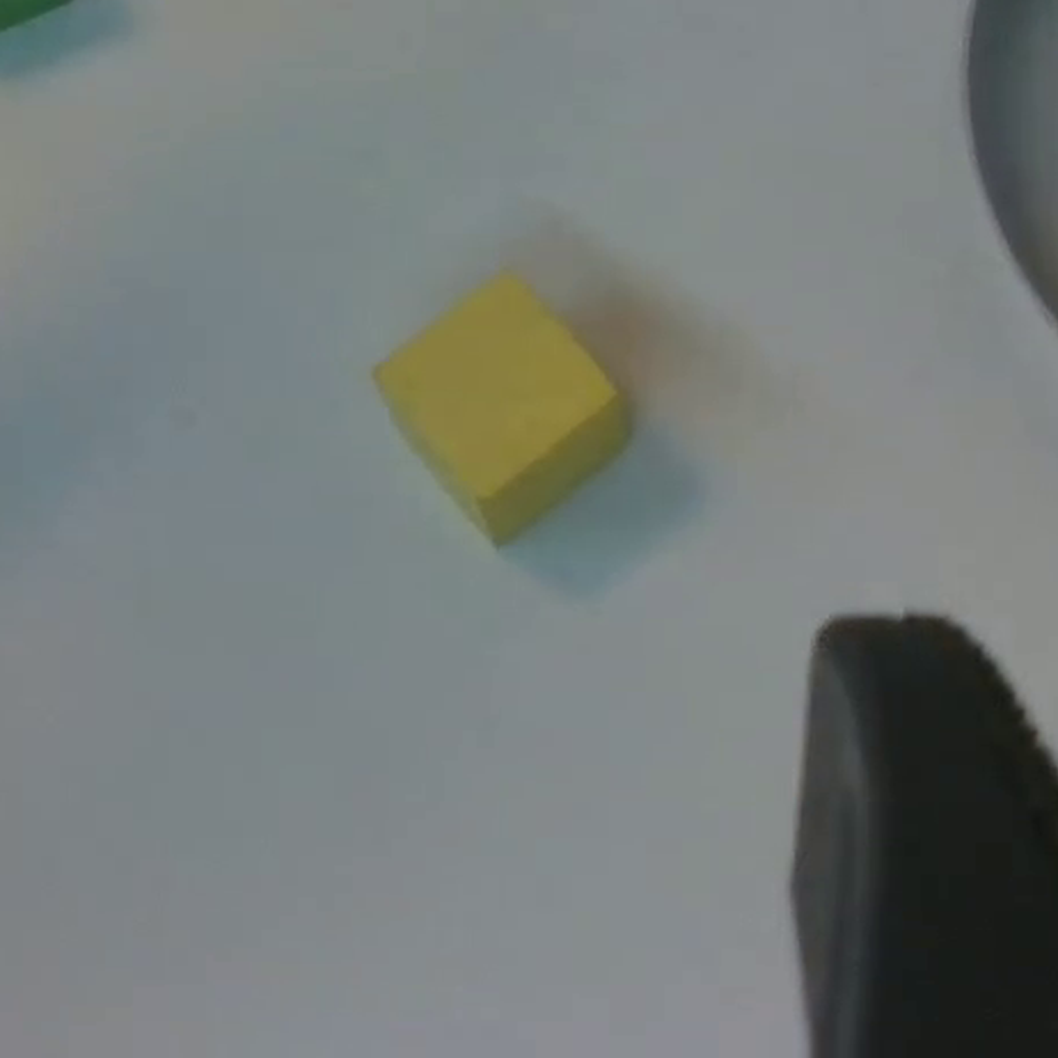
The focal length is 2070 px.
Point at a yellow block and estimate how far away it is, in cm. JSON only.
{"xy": [511, 413], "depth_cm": 39.5}
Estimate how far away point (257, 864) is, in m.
0.406
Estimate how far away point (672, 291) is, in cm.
43.7
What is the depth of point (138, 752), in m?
0.419
